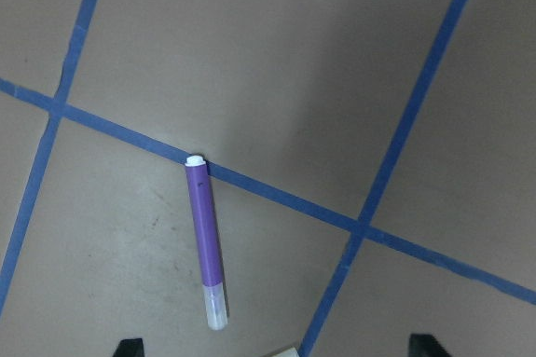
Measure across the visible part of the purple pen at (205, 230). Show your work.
Actual size ~ 13.1 cm
Opposite edges: (194, 155), (220, 329)
Size in the image = sqrt((220 - 194)**2 + (329 - 155)**2) = 176 px
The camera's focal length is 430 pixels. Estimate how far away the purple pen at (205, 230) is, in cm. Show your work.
Distance = focal length * actual size / size in the image = 430 * 13.1 / 176 = 32.0 cm
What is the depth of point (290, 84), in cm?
29.3
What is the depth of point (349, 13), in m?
0.284
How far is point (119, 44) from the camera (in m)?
0.290
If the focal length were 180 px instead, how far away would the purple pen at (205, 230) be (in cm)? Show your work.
Distance = focal length * actual size / size in the image = 180 * 13.1 / 176 = 13.4 cm
